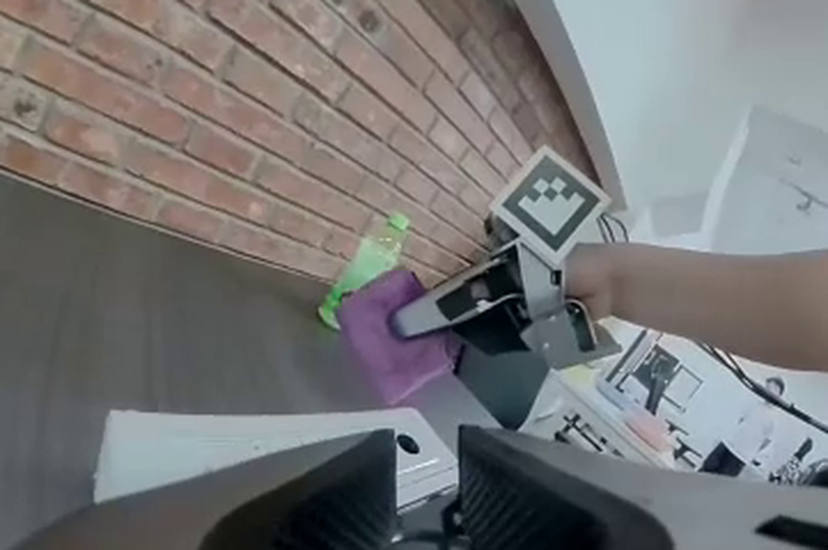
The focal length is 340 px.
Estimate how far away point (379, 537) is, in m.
0.09
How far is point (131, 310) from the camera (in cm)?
29.7
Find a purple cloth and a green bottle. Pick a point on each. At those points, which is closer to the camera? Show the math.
Purple cloth: pixel (402, 365), depth ≈ 28.9 cm
Green bottle: pixel (377, 255), depth ≈ 53.6 cm
Comparison: 28.9 < 53.6
Closer: purple cloth
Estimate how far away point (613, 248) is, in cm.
25.4
